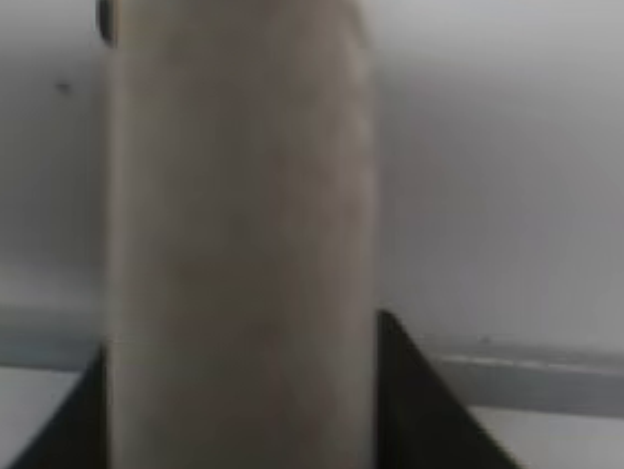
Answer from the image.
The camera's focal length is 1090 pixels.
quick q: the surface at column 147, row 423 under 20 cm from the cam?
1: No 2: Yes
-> 2
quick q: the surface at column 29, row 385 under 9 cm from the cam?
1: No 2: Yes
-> 1
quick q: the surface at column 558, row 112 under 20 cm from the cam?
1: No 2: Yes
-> 2
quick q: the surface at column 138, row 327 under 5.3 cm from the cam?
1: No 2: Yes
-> 1
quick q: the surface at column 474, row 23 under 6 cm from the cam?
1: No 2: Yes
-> 1
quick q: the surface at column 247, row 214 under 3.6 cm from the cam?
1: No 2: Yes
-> 1
